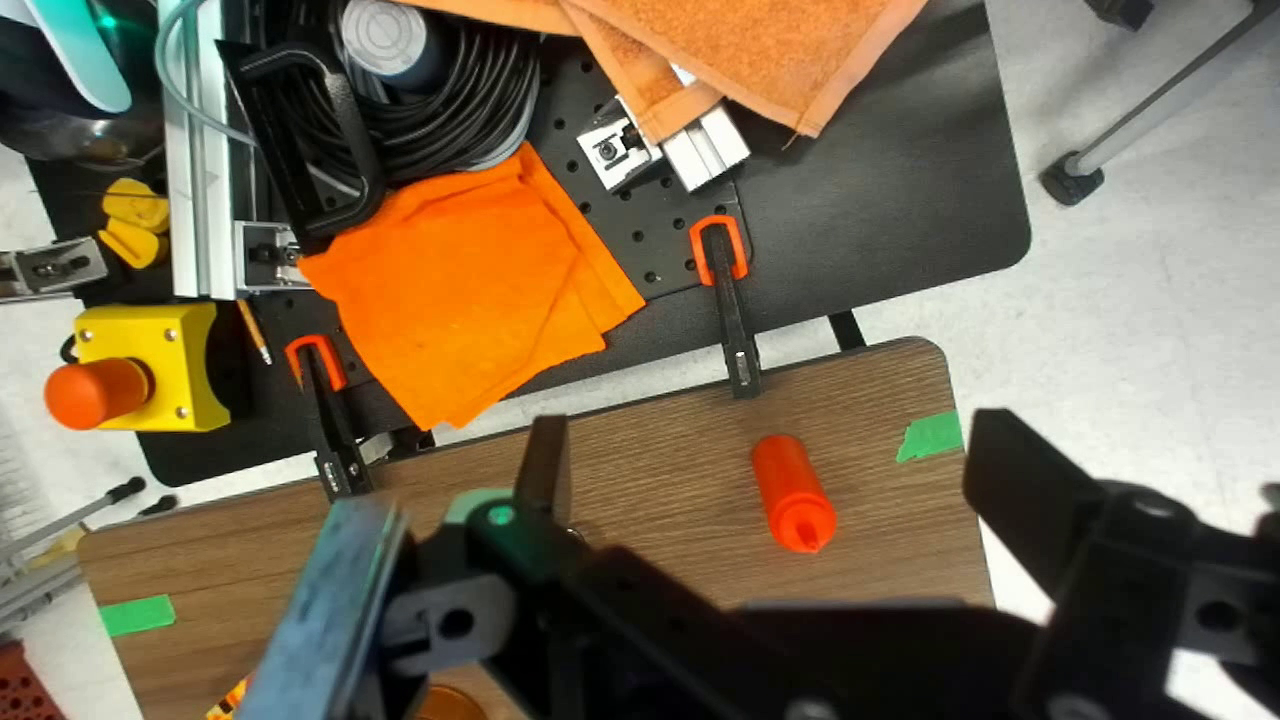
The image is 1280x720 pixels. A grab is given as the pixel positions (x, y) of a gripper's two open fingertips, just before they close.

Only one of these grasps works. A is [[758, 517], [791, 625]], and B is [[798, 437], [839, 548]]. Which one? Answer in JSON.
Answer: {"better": "B", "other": "finger_hits_object"}

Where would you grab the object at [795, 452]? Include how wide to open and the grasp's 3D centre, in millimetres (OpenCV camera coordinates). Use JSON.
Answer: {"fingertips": [[746, 509], [844, 487]], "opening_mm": 55, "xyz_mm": [88, 78, 411]}

